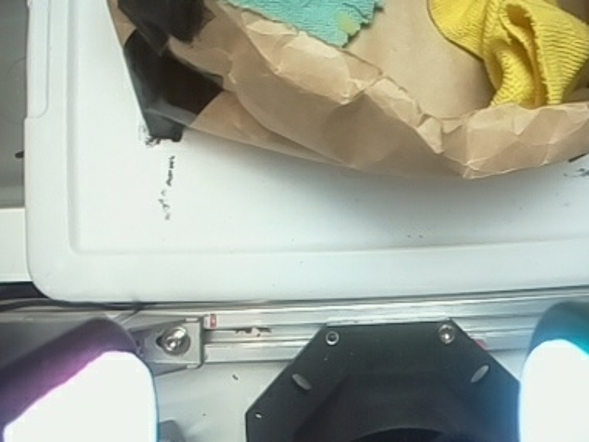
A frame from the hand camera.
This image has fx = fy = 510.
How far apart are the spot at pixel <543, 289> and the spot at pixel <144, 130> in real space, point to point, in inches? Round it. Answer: 10 in
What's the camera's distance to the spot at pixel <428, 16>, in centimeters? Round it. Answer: 28 cm
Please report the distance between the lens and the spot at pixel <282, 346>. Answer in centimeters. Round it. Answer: 30 cm
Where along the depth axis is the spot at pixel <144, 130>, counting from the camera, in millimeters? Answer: 296 mm
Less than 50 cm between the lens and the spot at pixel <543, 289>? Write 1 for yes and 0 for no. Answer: 1
